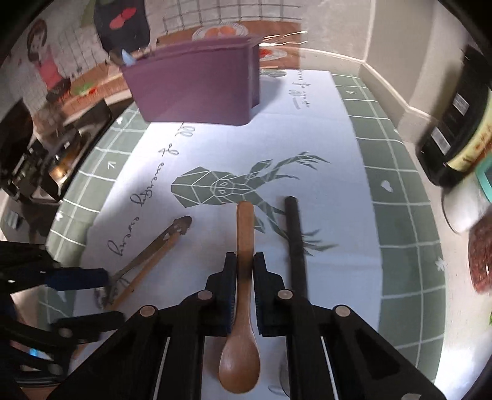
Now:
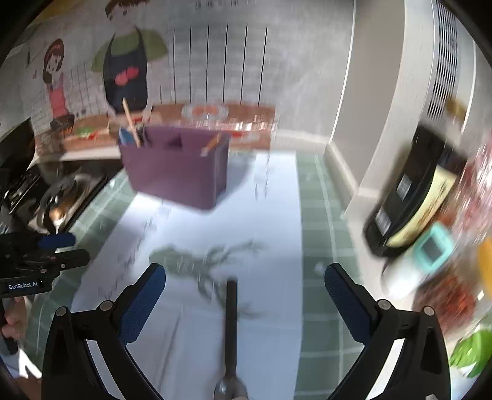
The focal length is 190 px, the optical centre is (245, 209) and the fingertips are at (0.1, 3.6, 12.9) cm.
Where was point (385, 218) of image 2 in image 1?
[441, 140]
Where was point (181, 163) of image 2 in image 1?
[205, 64]
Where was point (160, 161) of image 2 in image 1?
[175, 71]
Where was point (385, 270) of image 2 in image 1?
[444, 199]
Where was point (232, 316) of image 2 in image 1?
[297, 250]
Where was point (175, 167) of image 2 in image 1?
[196, 73]
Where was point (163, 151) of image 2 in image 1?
[179, 56]
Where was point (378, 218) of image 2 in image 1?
[433, 140]
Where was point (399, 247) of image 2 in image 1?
[459, 171]
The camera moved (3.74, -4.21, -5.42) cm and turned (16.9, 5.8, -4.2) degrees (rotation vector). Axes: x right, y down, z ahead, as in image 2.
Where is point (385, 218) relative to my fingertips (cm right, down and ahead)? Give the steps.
Match in image 1: (441, 140)
Lens distortion: too large to triangulate
Depth ≈ 22.1 cm
Right of the camera ≈ 20.4 cm
Down from the camera ≈ 1.4 cm
Offset = (right, down, depth) − fingertips = (20.4, 1.4, 22.1) − (0.1, 3.6, 12.9) = (20.3, -2.2, 9.2) cm
If I closed now, would that point be between the fingertips? no
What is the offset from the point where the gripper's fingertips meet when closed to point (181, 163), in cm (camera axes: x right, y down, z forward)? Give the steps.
Match in image 1: (205, 64)
Lens distortion: too large to triangulate
Depth ≈ 24.4 cm
Right of the camera ≈ -8.7 cm
Down from the camera ≈ -6.3 cm
Offset = (right, down, depth) − fingertips = (-8.7, -6.3, 24.4) − (0.1, 3.6, 12.9) = (-8.8, -9.9, 11.5) cm
If I closed now, would that point be between the fingertips? no
